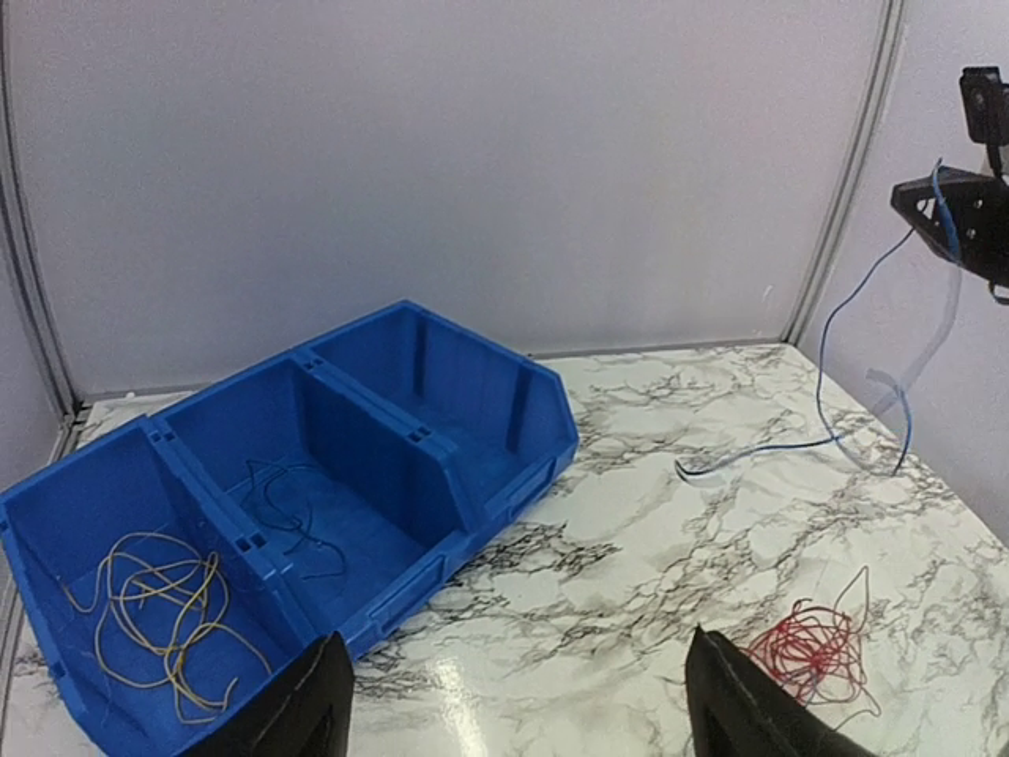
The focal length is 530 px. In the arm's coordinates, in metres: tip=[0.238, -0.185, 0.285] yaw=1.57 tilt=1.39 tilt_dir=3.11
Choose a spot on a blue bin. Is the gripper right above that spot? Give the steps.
Blue bin: at (120, 488)
Spot straight below the gripper: below the picture
Gap right in the picture ≈ -0.295 m
Gap up in the picture ≈ 0.193 m
Picture right, in the arm's axes = (cos(yaw), sin(yaw)) = (cos(1.57), sin(1.57)) = (0.001, 1.000)
Picture up, in the arm's axes = (-sin(yaw), cos(yaw)) = (-1.000, 0.001)
Move = gap right × picture right + gap up × picture up = -0.295 × (0.001, 1.000) + 0.193 × (-1.000, 0.001) = (-0.193, -0.295) m
Target = tip + move = (0.238, -0.185) + (-0.193, -0.295) = (0.045, -0.480) m
Length of the move = √((-0.193)² + (-0.295)²) = 0.353 m
Lined up (within 0.02 m)? 0.353 ≥ 0.02, so no
